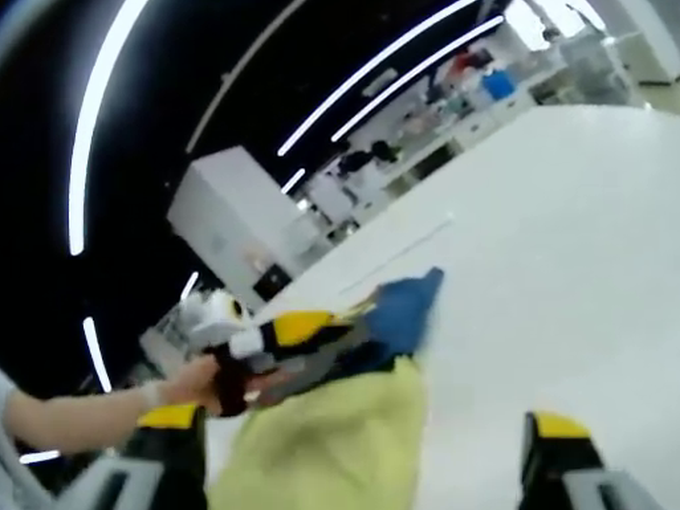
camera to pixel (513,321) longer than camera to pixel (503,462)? Yes
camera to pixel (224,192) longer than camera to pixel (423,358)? Yes
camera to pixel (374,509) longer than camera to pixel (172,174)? No
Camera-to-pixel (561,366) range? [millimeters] About 119 millimeters
